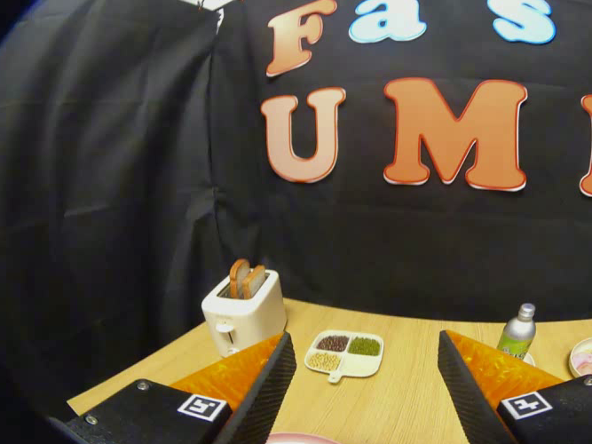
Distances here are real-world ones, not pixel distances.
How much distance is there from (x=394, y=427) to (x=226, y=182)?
0.964 meters

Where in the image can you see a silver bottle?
[517, 333]

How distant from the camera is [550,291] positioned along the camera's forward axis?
51.6 centimetres

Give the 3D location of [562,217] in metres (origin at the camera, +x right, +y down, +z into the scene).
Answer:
(0.614, -0.010, 0.471)

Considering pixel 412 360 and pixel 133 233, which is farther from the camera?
pixel 133 233

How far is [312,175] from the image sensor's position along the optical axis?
83.6 centimetres

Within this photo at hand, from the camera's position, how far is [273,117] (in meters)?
0.858

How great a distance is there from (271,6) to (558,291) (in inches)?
54.05

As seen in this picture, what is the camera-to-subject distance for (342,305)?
35.65 inches

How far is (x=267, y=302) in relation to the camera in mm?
569

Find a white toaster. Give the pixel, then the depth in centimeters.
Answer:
(243,312), 50.6 centimeters

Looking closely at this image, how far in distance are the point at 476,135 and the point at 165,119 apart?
3.083ft

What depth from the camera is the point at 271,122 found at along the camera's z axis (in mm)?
868

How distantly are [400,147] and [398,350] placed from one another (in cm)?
54.6

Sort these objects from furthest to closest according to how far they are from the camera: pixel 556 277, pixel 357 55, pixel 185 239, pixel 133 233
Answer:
pixel 185 239, pixel 133 233, pixel 357 55, pixel 556 277

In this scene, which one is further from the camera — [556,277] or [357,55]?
[357,55]

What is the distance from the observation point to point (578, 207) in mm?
439

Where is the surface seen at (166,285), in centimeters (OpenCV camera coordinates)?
(-47.4, 25.2, 94.7)

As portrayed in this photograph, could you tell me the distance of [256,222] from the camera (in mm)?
1025
